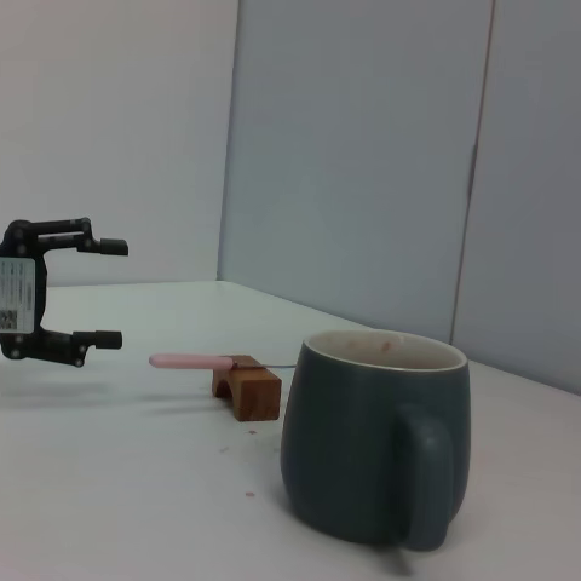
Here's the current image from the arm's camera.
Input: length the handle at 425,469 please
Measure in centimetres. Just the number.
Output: 5.6
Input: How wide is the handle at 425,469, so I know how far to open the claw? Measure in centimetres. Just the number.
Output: 2.1
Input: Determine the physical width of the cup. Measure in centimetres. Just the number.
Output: 8.5
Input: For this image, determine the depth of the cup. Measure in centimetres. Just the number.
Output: 32.1
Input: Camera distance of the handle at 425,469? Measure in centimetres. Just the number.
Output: 29.5
